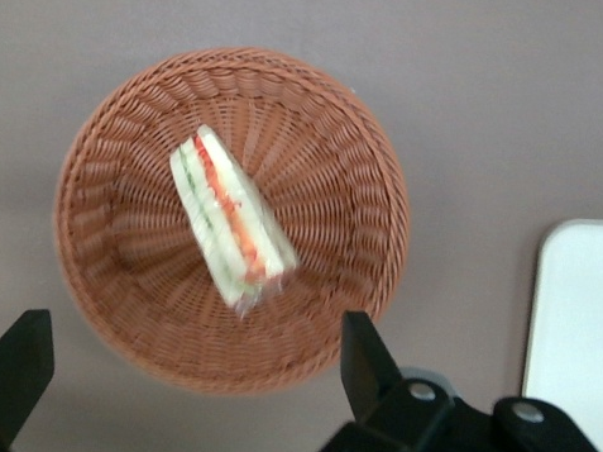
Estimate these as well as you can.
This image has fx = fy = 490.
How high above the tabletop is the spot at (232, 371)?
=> Its height is 1.8 inches.
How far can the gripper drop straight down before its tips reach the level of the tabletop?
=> The drop is 11.7 inches.
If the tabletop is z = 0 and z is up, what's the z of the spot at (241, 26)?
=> It's 0.0 inches up.
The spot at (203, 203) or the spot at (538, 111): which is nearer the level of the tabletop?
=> It's the spot at (538, 111).
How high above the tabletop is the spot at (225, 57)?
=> It's 2.2 inches up.
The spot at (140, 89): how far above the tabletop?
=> Its height is 2.3 inches.
